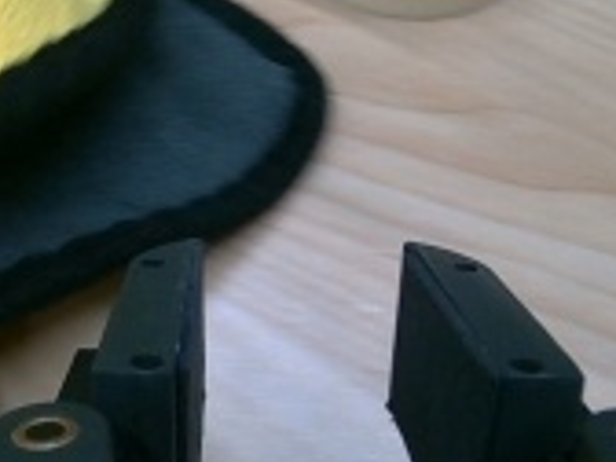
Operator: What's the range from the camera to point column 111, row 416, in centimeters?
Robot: 7.3 cm
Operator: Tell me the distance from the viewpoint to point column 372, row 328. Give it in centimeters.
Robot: 15.5 cm
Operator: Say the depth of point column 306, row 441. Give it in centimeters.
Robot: 13.9 cm
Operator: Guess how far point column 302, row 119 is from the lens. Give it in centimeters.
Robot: 18.3 cm
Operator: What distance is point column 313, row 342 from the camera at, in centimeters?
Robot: 15.2 cm
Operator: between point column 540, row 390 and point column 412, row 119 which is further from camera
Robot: Point column 412, row 119
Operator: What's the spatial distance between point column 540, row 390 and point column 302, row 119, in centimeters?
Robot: 11.8 cm
